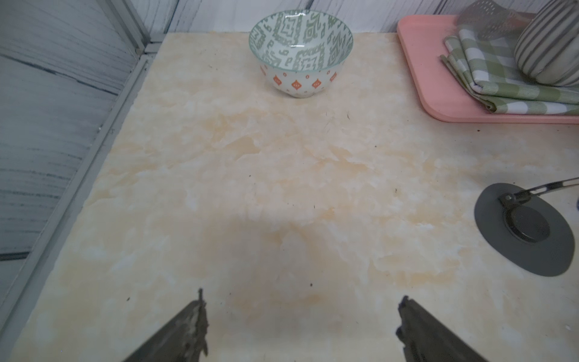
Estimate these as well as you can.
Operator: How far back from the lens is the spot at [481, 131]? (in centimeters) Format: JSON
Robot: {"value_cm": 25}
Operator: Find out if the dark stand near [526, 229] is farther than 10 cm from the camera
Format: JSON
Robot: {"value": true}
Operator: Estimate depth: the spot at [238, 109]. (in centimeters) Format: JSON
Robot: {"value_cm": 26}
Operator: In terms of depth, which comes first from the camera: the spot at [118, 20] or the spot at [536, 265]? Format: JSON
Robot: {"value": "spot at [536, 265]"}
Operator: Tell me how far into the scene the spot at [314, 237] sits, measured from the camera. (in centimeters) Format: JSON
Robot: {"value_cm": 19}
